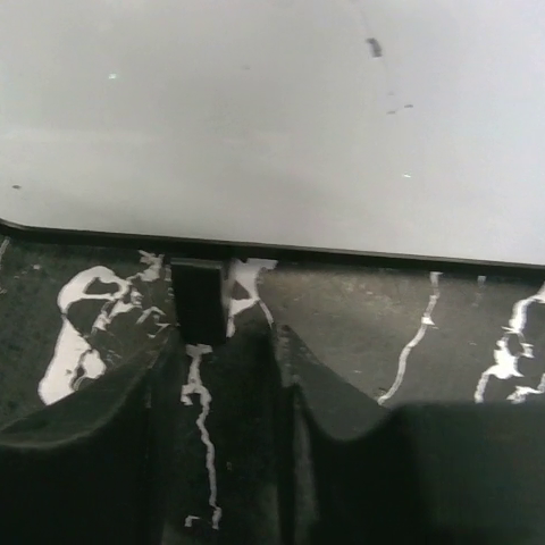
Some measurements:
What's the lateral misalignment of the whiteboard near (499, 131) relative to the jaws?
0.058 m right
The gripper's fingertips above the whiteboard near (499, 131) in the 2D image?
no
